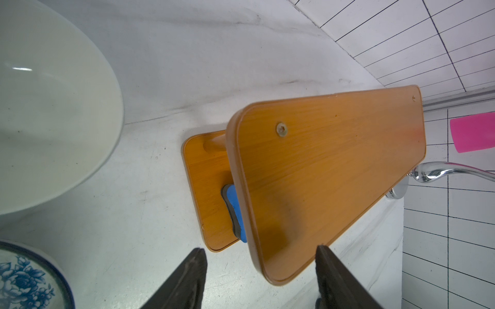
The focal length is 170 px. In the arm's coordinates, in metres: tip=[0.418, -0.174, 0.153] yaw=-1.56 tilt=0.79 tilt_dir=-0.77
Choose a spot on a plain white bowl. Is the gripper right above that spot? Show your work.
Plain white bowl: at (53, 106)
Going straight down, the gripper lands at: (256, 253)
Error right in the picture: about -0.112 m
Error up in the picture: about 0.091 m
Picture right, in the arm's axes = (cos(yaw), sin(yaw)) = (cos(-1.56), sin(-1.56)) = (0.011, -1.000)
Picture up, in the arm's axes = (-sin(yaw), cos(yaw)) = (1.000, 0.011)
Move = error right * picture right + error up * picture up = -0.112 * (0.011, -1.000) + 0.091 * (1.000, 0.011) = (0.090, 0.113) m
Target = tip + move = (0.418, -0.174) + (0.090, 0.113) = (0.508, -0.061) m
Length of the move = sqrt(0.090^2 + 0.113^2) = 0.144 m
Lined up (within 0.02 m)? 0.144 >= 0.02, so no
